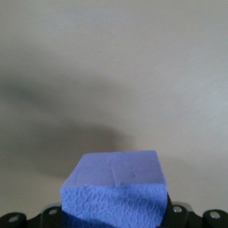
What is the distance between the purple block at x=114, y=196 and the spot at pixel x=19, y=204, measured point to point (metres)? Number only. 0.194
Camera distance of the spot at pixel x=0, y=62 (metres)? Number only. 0.238
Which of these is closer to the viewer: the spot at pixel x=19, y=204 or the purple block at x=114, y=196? purple block at x=114, y=196
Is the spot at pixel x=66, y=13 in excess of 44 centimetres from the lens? Nope
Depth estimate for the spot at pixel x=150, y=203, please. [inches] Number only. 4.1
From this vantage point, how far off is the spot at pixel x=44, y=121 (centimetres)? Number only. 23.7
